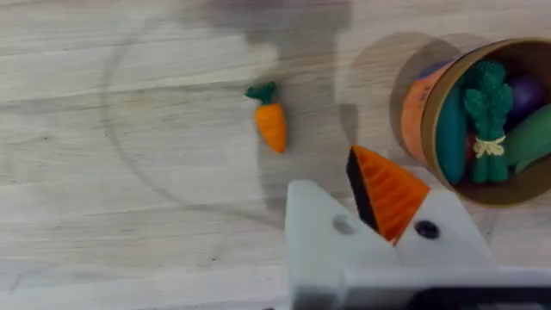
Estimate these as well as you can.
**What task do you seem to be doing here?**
Putting toy vegetables in a container

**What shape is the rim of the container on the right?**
The container's rim is round.

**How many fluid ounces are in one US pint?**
16 US fluid ounces

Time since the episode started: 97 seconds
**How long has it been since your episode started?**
It has been 97 seconds since the episode started.

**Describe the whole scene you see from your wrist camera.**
You are looking down at a pale wood-grain surface with a small toy carrot lying on it. To the right is a round container holding toy vegetables, mostly green ones. Your gripper, with white parts and an orange ridged pad, reaches in from the bottom.

**Distance of the vegetable at pixel (270, 120) from the lens?**
323 millimeters.

**What's the camera depth reading for the bucket at pixel (411, 112)?**
299 millimeters.

